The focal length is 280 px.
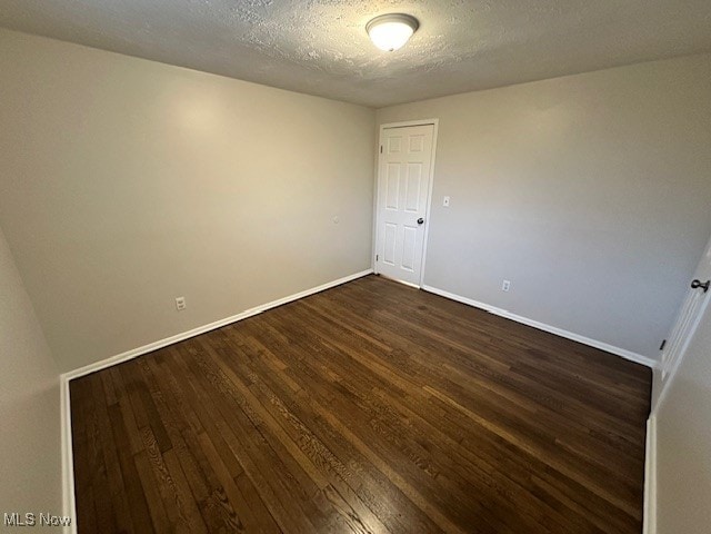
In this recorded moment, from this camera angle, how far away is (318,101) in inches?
124

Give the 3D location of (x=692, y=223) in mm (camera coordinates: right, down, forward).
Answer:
(2420, -315, 2039)

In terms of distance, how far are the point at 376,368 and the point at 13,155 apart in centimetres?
275

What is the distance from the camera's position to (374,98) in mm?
3168

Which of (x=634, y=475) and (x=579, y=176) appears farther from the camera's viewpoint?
(x=579, y=176)

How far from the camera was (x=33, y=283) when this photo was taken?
1891mm

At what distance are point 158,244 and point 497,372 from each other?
2973 mm

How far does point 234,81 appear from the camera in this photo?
2.51 metres

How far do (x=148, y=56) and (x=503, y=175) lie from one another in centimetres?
314

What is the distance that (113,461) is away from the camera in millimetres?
1546

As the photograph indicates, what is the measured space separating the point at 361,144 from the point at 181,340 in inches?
121

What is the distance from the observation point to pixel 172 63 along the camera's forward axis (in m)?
2.16

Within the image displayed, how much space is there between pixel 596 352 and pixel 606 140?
5.90ft

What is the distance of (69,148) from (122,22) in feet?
2.94

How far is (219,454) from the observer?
1.59m

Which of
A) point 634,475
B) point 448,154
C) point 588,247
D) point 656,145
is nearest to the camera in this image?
point 634,475

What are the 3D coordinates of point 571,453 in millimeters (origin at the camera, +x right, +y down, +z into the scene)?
(1237, 1065, 1626)

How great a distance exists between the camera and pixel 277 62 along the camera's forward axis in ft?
6.90

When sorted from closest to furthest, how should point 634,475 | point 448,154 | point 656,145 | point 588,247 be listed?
point 634,475
point 656,145
point 588,247
point 448,154

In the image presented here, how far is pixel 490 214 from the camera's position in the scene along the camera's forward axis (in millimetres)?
3047

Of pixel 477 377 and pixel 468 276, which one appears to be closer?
pixel 477 377

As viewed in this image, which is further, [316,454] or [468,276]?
[468,276]

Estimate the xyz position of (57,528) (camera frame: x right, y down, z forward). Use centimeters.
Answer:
(-118, 104, 113)
